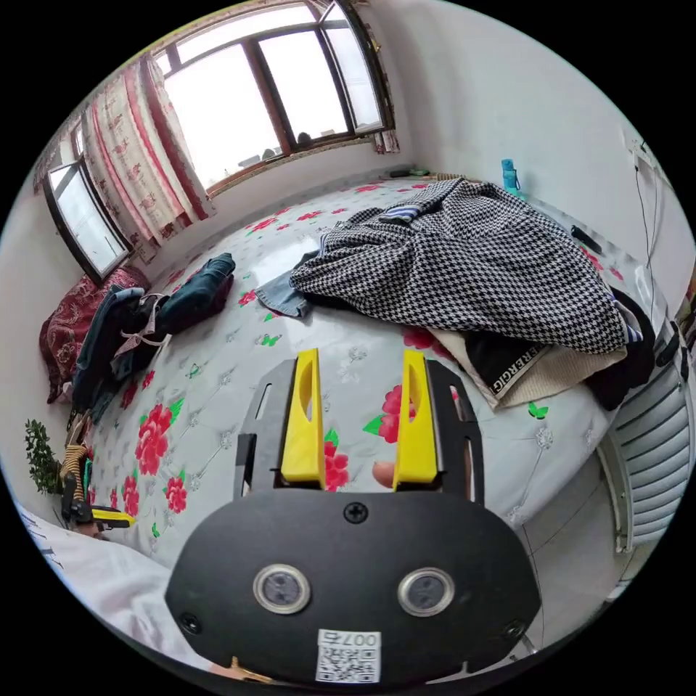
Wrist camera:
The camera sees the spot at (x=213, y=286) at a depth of 507 mm.
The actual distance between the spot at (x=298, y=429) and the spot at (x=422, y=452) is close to 47 mm.
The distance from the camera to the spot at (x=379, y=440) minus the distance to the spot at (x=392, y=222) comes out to -215 mm.
